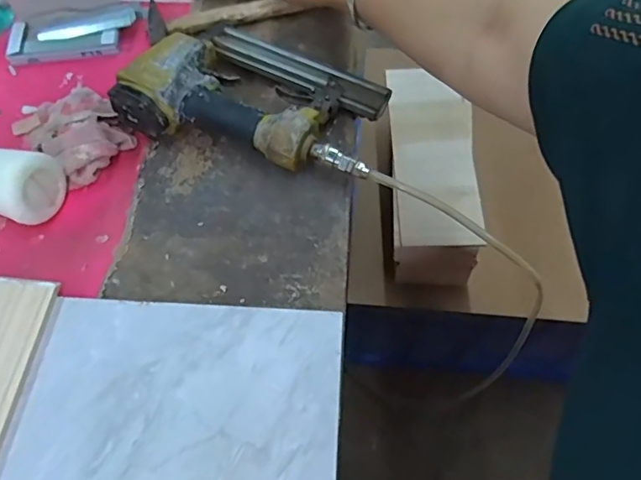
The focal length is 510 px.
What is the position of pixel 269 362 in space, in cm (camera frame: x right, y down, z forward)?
(-4.1, 9.8, 40.2)

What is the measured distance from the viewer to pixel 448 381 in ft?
2.958

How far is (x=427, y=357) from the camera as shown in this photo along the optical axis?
103.7 centimetres

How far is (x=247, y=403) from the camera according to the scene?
15.25 inches

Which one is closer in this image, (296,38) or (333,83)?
(333,83)

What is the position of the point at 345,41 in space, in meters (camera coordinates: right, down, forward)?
(0.028, -0.221, 0.562)

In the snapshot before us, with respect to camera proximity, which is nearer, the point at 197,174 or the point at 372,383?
the point at 197,174

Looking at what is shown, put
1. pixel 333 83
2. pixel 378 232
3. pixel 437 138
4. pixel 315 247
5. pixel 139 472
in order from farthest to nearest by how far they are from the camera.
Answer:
pixel 378 232, pixel 437 138, pixel 333 83, pixel 315 247, pixel 139 472

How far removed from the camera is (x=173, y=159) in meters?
0.513

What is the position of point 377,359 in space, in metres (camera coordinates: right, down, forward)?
(0.117, 0.245, 1.036)

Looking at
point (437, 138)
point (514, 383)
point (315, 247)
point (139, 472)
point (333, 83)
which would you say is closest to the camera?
point (139, 472)

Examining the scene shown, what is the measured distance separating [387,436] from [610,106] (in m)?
0.939

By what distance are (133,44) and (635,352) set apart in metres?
0.576

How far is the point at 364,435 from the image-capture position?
3.397 feet

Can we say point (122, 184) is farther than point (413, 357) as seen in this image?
No

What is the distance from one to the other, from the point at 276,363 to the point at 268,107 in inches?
10.98

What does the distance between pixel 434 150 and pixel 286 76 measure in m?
0.225

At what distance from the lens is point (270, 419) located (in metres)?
0.382

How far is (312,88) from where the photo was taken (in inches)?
20.18

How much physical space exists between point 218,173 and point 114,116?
12.3 centimetres

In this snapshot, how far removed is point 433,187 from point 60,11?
0.492m

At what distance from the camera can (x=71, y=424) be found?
380 mm

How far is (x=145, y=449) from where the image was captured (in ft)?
1.231
